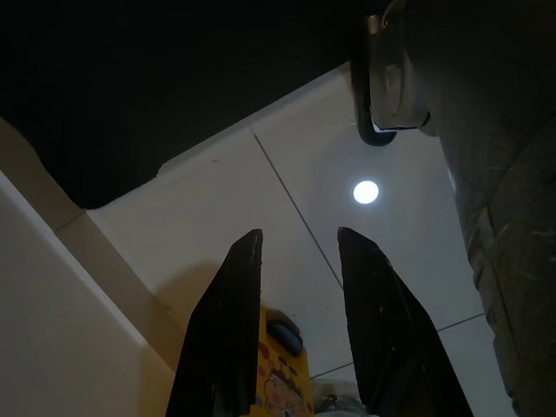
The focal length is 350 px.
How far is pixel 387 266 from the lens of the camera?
8.4cm

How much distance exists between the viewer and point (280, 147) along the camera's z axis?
0.572 m

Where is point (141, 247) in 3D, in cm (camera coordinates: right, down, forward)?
(-25.5, 7.0, 64.4)

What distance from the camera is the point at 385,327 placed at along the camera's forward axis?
72mm

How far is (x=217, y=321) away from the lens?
0.074 m

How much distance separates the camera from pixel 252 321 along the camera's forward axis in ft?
0.275

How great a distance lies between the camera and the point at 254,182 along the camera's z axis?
600 millimetres

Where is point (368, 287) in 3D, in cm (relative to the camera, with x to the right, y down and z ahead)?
(2.1, 1.8, 8.1)

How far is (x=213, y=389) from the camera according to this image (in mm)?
65

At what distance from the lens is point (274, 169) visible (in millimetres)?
590

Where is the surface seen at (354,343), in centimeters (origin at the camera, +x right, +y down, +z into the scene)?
(2.1, 3.7, 9.5)

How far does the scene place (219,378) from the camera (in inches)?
2.66

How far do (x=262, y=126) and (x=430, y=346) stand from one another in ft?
1.681

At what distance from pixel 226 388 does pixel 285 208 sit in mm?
548

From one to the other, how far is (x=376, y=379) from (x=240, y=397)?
0.101ft

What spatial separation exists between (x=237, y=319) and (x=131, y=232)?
2.002 feet
